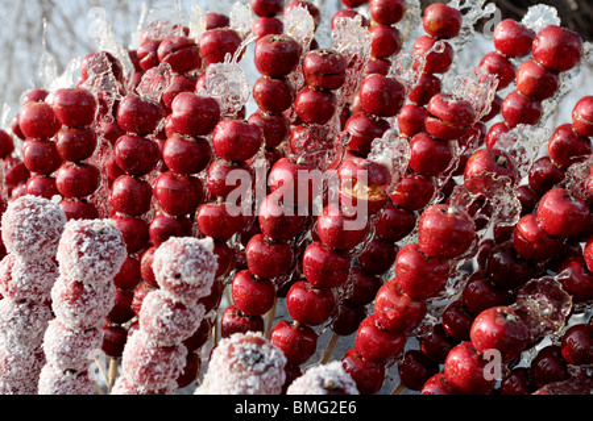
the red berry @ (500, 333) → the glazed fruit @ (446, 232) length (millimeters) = 52
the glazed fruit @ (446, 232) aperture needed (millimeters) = 26
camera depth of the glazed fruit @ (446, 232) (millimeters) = 398
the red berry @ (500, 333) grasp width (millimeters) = 26
